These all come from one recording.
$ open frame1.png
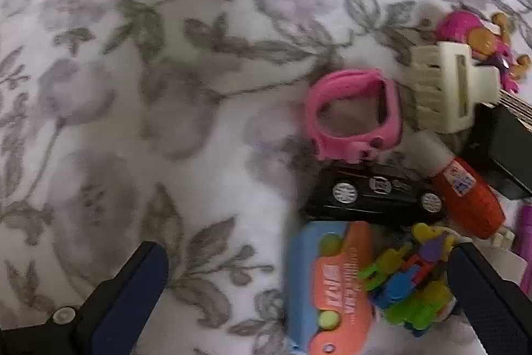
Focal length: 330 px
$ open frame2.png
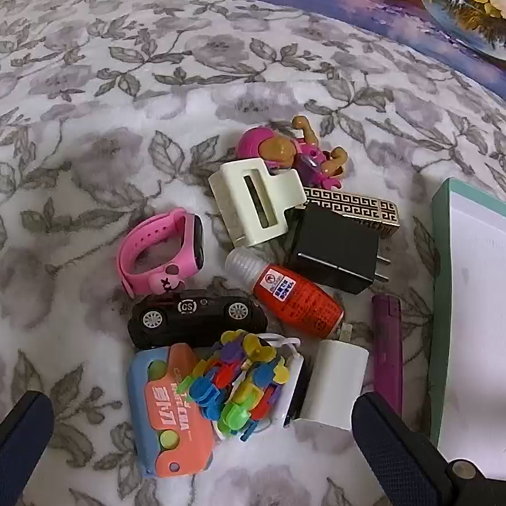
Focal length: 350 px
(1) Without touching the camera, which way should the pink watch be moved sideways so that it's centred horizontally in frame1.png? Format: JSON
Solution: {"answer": "left"}
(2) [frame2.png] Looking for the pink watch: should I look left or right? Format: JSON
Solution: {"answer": "left"}
